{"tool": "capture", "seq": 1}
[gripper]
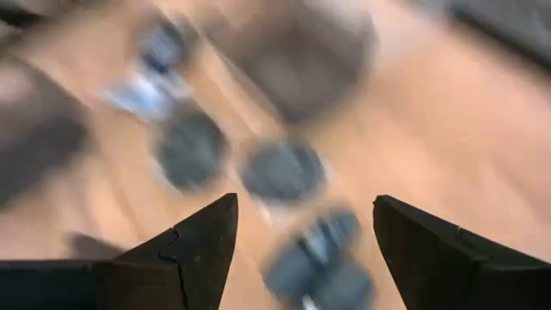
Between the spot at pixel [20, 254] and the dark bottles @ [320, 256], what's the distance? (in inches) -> 15.0 inches
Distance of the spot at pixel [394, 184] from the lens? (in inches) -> 11.6 inches
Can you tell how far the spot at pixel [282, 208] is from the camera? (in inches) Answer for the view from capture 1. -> 12.2 inches
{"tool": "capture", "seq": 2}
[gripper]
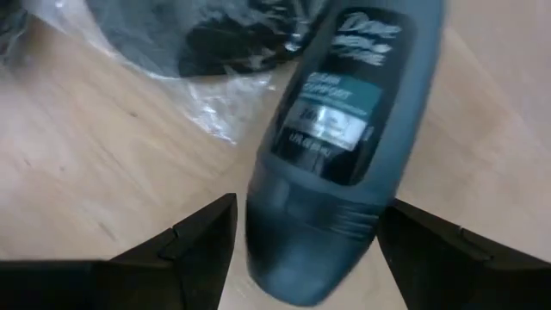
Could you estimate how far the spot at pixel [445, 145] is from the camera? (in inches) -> 4.4 inches
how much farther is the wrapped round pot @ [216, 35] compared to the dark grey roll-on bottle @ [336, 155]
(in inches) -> 1.4 inches
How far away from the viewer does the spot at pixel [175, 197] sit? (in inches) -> 5.2 inches
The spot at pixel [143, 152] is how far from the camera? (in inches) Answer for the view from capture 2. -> 5.0 inches
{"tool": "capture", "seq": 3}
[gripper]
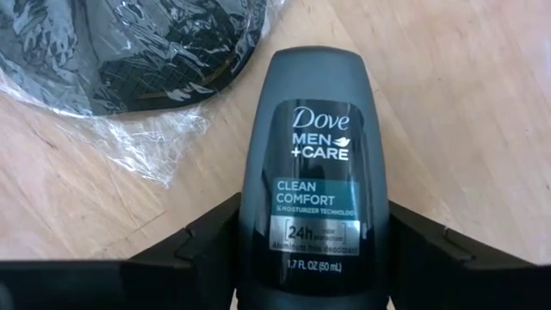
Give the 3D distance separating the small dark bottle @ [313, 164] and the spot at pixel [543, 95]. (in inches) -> 3.8 inches
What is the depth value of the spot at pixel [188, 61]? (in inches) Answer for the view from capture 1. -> 16.1 inches
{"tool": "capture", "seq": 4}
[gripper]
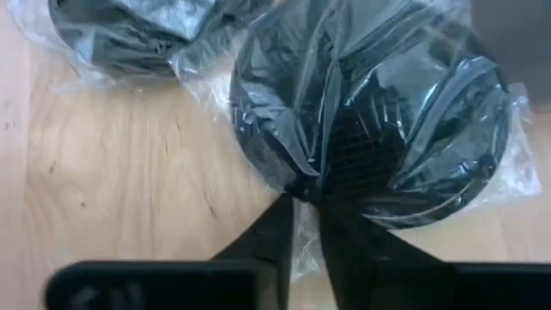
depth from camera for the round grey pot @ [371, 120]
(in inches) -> 3.9 inches
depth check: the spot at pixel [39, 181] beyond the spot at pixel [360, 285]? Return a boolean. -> true
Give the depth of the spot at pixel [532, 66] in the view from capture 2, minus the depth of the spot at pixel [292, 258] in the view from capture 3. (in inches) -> 1.1 inches
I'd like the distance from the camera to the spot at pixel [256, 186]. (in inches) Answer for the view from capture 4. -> 4.4 inches
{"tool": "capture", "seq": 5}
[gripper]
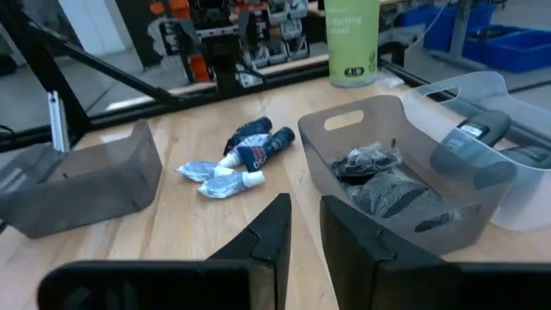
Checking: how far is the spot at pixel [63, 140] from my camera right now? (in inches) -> 22.4 inches
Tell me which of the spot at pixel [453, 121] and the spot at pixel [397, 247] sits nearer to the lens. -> the spot at pixel [397, 247]
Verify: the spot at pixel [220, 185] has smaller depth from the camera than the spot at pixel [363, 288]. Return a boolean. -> false
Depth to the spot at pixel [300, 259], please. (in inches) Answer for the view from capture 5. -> 10.8 inches
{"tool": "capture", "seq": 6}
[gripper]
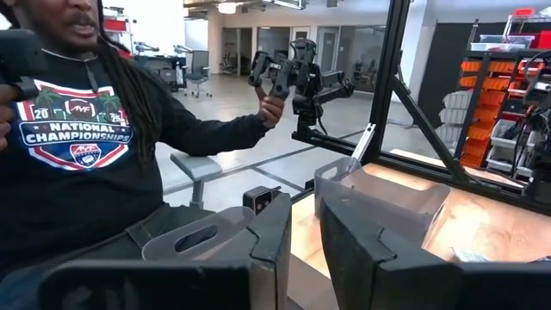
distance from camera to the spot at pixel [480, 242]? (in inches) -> 17.6 inches
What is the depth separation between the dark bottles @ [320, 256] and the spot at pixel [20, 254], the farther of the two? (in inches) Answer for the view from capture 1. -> 2.7 inches
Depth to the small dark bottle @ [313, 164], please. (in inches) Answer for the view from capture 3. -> 2.9 inches
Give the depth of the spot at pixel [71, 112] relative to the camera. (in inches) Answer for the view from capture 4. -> 4.4 inches
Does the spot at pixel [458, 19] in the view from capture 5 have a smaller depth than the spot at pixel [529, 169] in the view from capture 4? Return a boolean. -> false
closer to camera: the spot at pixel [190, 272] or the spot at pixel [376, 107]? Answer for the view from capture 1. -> the spot at pixel [190, 272]
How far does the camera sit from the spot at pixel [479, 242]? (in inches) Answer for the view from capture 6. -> 17.7 inches
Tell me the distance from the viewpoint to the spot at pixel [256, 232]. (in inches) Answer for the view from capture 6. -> 2.8 inches
